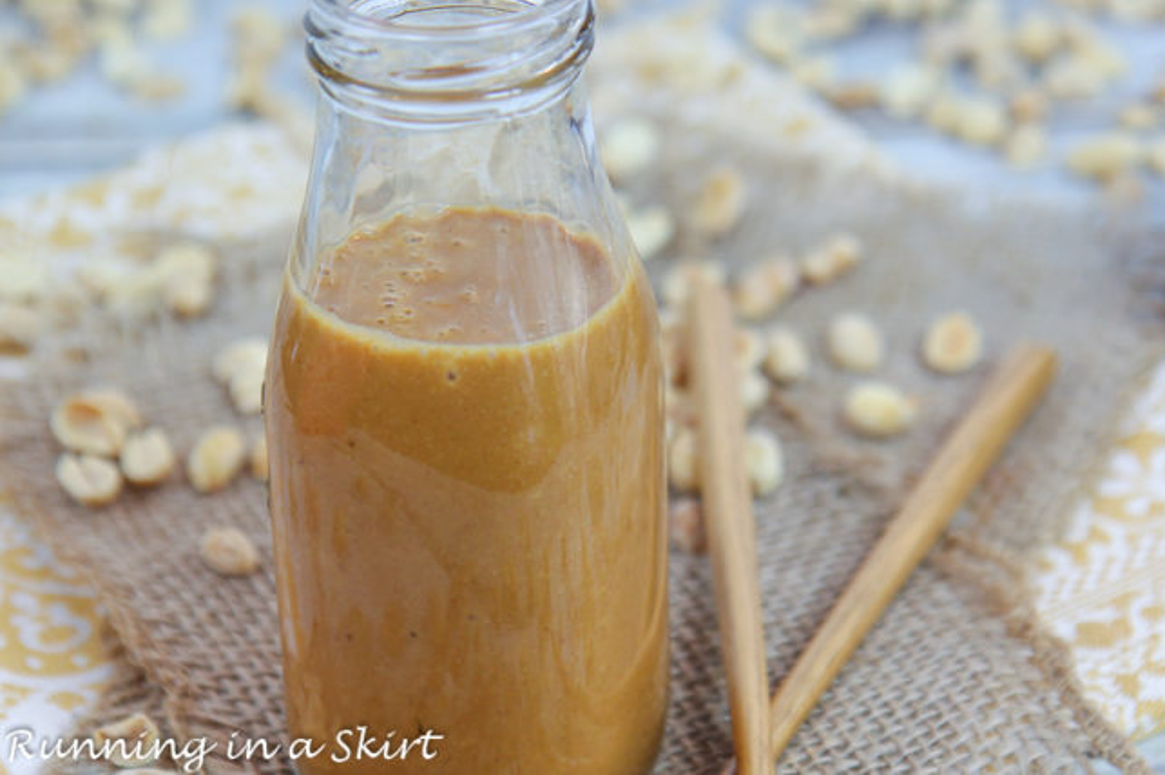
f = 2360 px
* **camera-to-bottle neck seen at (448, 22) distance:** 374 mm
